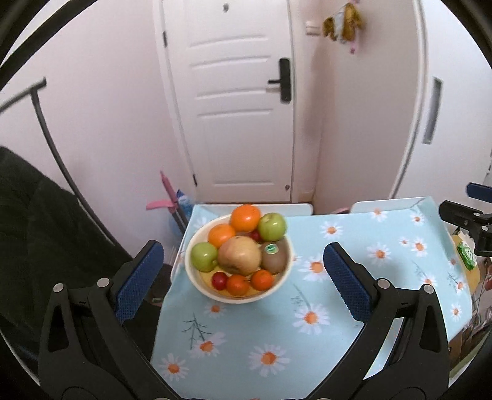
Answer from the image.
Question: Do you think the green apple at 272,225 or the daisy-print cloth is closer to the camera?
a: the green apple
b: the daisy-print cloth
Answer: b

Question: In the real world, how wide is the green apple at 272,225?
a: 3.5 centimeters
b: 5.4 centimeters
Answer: b

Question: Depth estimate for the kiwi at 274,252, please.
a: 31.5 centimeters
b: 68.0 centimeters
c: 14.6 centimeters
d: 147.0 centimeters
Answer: a

